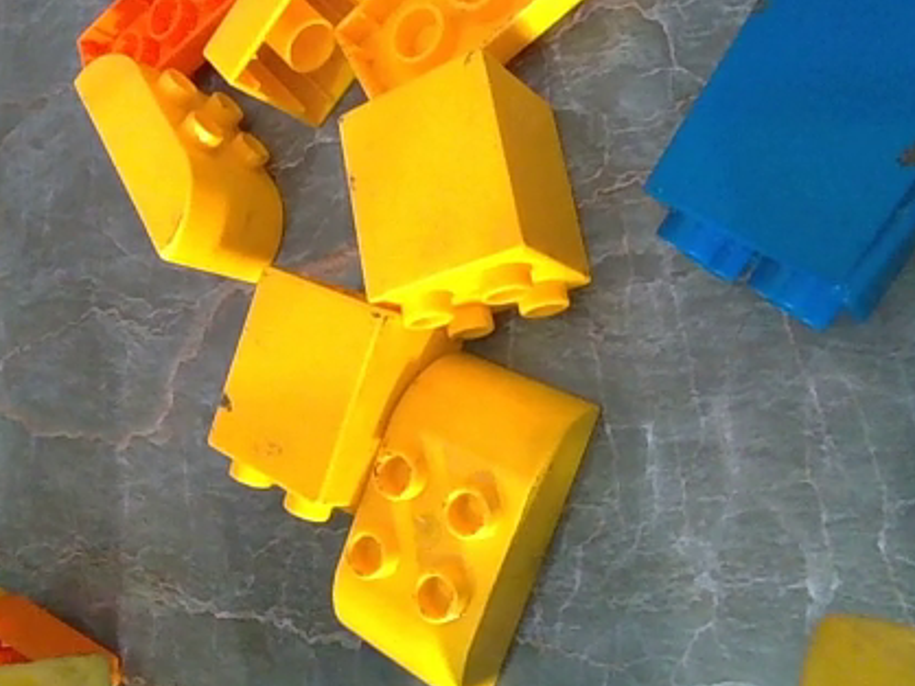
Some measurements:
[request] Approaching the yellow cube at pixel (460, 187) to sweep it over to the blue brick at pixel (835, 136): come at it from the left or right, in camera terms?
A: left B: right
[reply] A
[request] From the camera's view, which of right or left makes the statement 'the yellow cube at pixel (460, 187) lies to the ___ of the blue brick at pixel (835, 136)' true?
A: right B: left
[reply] B
